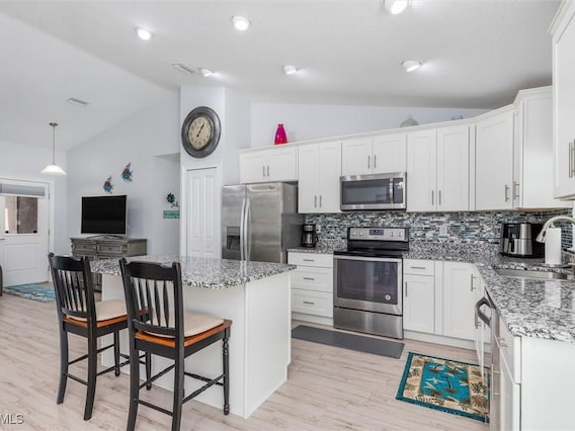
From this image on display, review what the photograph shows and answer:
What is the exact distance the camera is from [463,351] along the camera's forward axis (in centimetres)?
315

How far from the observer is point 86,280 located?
1975mm

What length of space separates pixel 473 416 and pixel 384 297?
1.45 m

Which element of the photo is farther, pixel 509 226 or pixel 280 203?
pixel 280 203

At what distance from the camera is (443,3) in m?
2.14

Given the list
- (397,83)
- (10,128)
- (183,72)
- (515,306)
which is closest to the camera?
(515,306)

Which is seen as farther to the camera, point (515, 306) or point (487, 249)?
point (487, 249)

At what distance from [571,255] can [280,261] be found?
262 cm

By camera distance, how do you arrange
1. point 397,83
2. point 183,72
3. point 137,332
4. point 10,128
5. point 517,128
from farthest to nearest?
point 10,128 > point 183,72 > point 397,83 > point 517,128 > point 137,332

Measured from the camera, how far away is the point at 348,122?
14.5 ft

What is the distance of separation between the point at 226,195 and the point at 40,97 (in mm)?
3086

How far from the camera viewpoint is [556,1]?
1985mm

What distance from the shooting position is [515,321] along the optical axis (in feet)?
3.77

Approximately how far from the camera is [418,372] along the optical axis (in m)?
2.70

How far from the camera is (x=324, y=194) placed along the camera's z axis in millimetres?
4125

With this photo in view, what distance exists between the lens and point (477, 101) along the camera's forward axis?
11.9ft

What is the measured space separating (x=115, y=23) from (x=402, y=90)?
296 centimetres

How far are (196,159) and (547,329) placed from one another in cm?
433

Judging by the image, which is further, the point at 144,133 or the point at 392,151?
the point at 144,133

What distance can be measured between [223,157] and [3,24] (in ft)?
8.62

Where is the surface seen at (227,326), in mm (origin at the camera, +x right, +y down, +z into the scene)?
(-368, 673, 2029)

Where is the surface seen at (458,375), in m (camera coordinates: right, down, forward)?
(1.32, 1.24, 2.64)

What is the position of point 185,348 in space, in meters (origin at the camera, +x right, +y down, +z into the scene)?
(-0.54, 0.71, 1.77)
